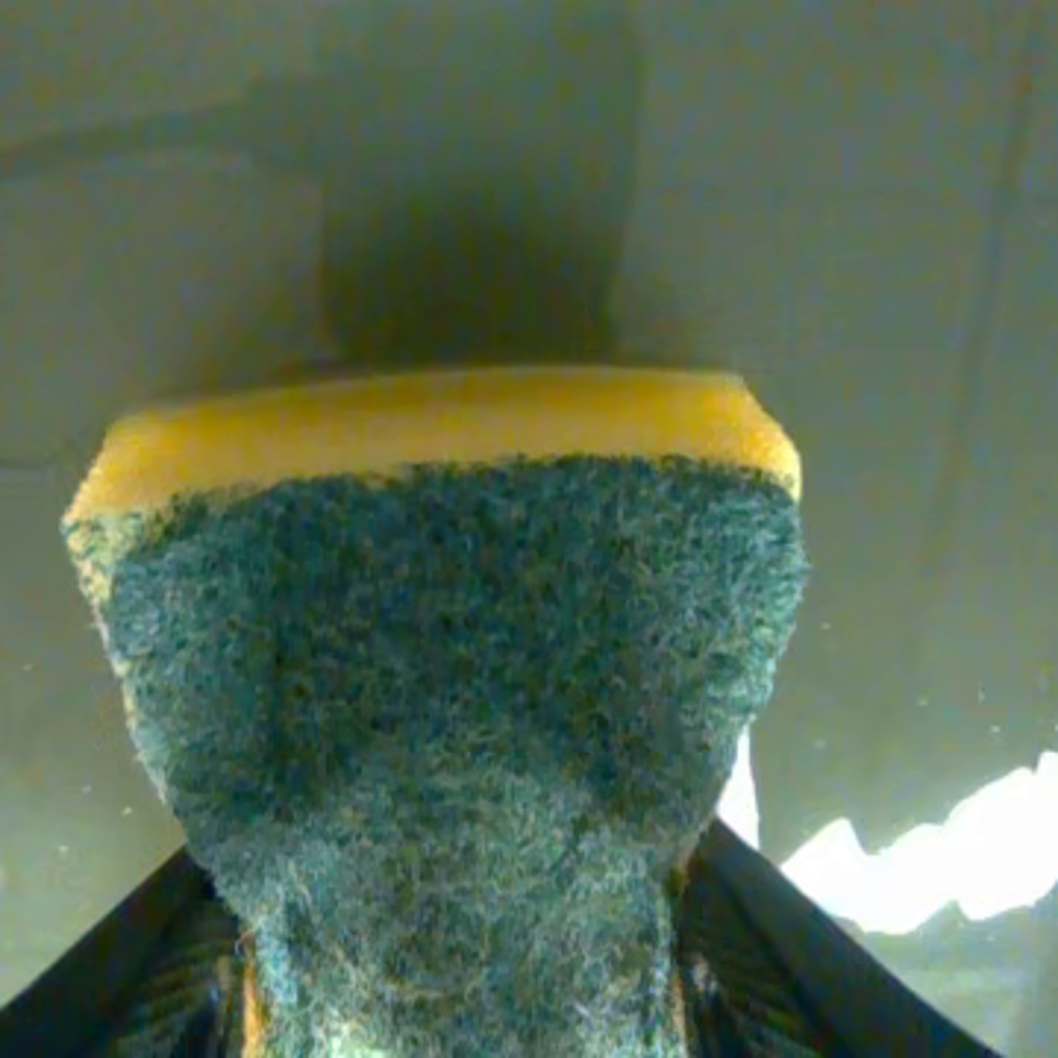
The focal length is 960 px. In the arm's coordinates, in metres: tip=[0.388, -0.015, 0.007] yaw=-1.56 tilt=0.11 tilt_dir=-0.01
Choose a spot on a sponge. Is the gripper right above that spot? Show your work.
Sponge: at (445, 574)
Spot straight below the gripper: (460, 868)
Error right in the image ≈ -0.001 m
Error up in the image ≈ 0.038 m
Image right, in the arm's axes = (cos(yaw), sin(yaw)) = (cos(-1.56), sin(-1.56)) = (0.011, -1.000)
Image up, in the arm's axes = (-sin(yaw), cos(yaw)) = (1.000, 0.011)
Move = error right * image right + error up * image up = -0.001 * (0.011, -1.000) + 0.038 * (1.000, 0.011) = (0.038, 0.001) m
New position = tip + move = (0.388, -0.015) + (0.038, 0.001) = (0.426, -0.014) m
Distance to move = sqrt(0.038^2 + 0.001^2) = 0.038 m
Lined up (within 0.02 m)? 0.038 >= 0.02, so no
